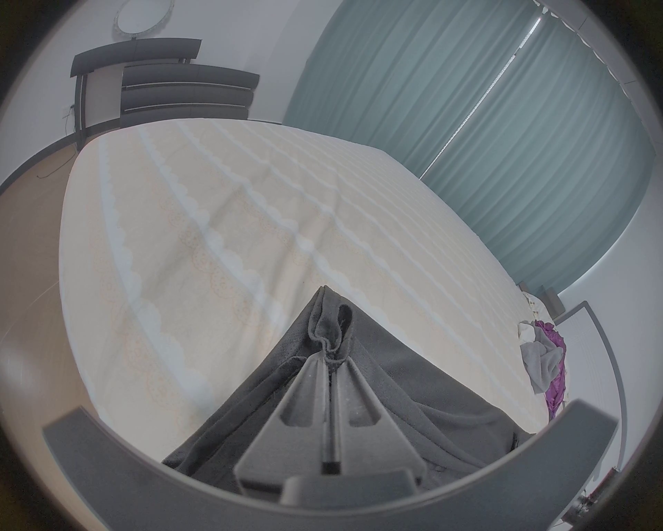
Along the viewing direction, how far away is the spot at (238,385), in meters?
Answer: Approx. 0.091 meters.
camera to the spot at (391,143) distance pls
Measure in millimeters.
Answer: Approx. 1280 millimeters.
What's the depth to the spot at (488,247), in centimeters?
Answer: Approx. 117.2 centimeters.
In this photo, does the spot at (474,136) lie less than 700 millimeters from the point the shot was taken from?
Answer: Nope.
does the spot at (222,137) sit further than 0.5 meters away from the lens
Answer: Nope.
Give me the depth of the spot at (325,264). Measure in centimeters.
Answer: Approx. 19.0 centimeters.
